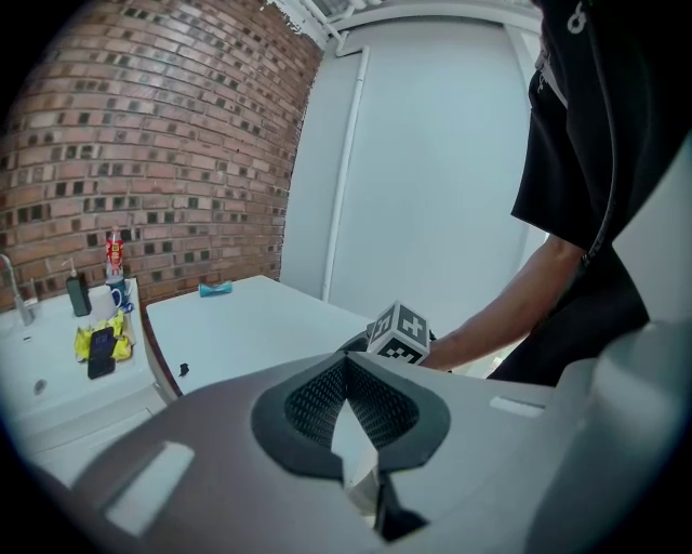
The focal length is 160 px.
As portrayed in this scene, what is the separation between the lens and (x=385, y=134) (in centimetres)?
66.5

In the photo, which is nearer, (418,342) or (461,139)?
(418,342)

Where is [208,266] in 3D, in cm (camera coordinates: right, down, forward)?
(-68.2, -4.1, 66.3)

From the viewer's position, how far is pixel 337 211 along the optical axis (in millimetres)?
834

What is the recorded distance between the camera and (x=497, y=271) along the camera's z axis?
579 millimetres

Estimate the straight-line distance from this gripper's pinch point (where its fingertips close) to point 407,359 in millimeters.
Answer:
127

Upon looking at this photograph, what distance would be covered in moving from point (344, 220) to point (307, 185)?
34.4 centimetres

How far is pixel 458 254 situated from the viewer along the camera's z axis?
0.648m

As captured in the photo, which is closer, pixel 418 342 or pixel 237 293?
pixel 418 342

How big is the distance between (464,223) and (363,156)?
1.944 feet

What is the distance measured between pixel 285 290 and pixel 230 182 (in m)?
0.606

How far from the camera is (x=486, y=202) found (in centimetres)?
55.1

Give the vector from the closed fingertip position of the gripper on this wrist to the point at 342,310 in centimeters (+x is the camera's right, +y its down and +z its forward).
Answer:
(-2.7, 9.8, 58.7)

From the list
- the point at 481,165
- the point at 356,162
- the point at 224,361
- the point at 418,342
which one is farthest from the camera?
the point at 356,162

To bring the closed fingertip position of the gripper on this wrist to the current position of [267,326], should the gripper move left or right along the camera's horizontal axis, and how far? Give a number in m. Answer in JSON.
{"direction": "left", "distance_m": 0.265}

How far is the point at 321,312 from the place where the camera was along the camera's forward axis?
650mm

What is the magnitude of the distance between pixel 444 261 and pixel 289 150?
3.600ft

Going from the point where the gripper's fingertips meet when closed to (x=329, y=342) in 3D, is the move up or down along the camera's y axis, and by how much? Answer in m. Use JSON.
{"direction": "down", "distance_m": 0.156}

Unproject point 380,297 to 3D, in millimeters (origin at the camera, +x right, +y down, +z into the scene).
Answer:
(176, 116, 848)

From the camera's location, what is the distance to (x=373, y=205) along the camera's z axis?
77.1 centimetres

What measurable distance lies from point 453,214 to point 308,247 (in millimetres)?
798

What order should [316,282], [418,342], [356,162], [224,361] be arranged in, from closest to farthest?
[418,342] < [224,361] < [356,162] < [316,282]

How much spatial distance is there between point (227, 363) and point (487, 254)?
39.30 inches

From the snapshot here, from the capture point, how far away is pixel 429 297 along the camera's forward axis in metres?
0.737

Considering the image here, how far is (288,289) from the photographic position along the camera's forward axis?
2.583 feet

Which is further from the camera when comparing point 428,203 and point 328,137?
point 328,137

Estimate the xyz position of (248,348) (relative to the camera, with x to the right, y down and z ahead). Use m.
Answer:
(-0.264, 0.198, 0.377)
